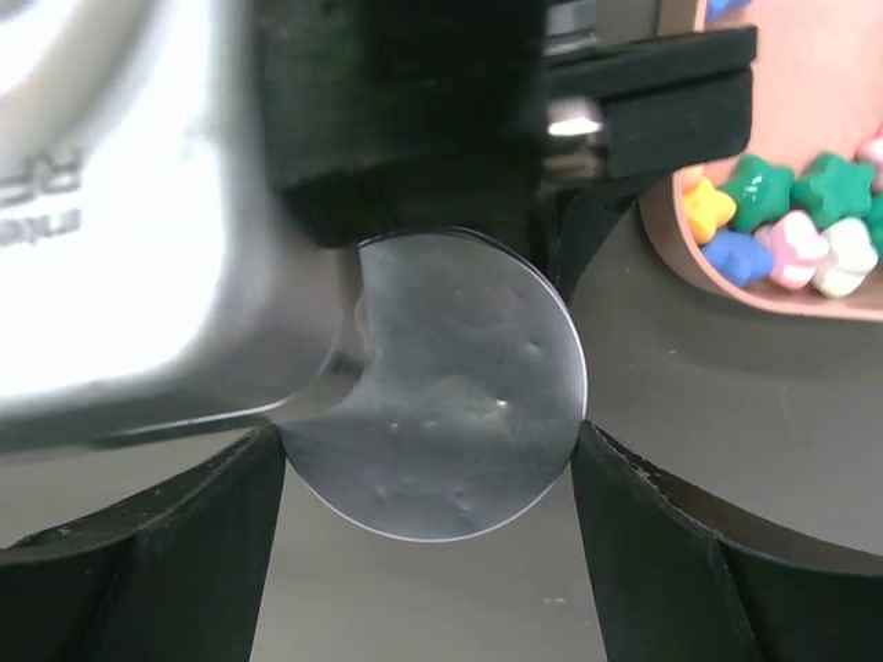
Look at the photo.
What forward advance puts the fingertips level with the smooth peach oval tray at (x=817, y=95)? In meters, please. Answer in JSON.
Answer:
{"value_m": 0.086}
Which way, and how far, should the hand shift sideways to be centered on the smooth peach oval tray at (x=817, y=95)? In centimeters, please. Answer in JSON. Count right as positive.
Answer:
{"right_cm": 12.3}
